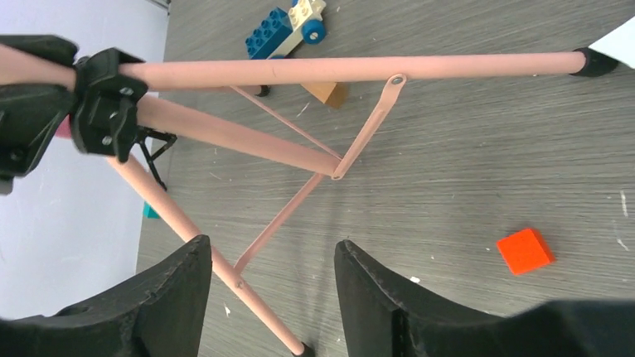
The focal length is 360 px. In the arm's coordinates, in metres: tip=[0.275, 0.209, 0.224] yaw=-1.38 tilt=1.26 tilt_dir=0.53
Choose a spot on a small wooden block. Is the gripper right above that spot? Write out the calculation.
Small wooden block: at (524, 248)
Going straight down, the gripper lands at: (461, 265)
Offset right in the picture ≈ 0.052 m
Offset up in the picture ≈ 0.008 m
Picture right, in the arm's axes = (cos(yaw), sin(yaw)) = (cos(-1.38), sin(-1.38)) = (0.190, -0.982)
Picture up, in the arm's axes = (-sin(yaw), cos(yaw)) = (0.982, 0.190)
Move = offset right · picture right + offset up · picture up = 0.052 · (0.190, -0.982) + 0.008 · (0.982, 0.190) = (0.018, -0.050) m
Target = tip + move = (0.275, 0.209) + (0.018, -0.050) = (0.293, 0.159) m
Distance to move = √(0.018² + (-0.050)²) = 0.053 m
Lined up (within 0.02 m)? 0.053 ≥ 0.02, so no
